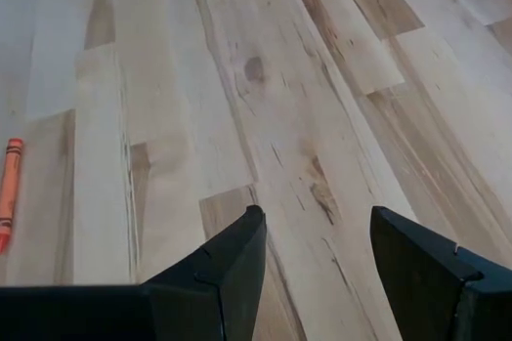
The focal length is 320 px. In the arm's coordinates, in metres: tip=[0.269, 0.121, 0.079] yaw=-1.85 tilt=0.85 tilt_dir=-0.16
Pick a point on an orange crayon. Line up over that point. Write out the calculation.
Orange crayon: pixel (8, 193)
Going straight down, the gripper lands at: (332, 266)
Offset right in the image ≈ -0.231 m
Offset up in the image ≈ 0.053 m
Image right, in the arm's axes = (cos(yaw), sin(yaw)) = (cos(-1.85), sin(-1.85)) = (-0.276, -0.961)
Image up, in the arm's axes = (-sin(yaw), cos(yaw)) = (0.961, -0.276)
Move = offset right × image right + offset up × image up = -0.231 × (-0.276, -0.961) + 0.053 × (0.961, -0.276) = (0.115, 0.207) m
Target = tip + move = (0.269, 0.121) + (0.115, 0.207) = (0.384, 0.328) m
Distance to move = √(0.115² + 0.207²) = 0.237 m
Lined up to begin with (within 0.02 m)? 0.237 ≥ 0.02, so no
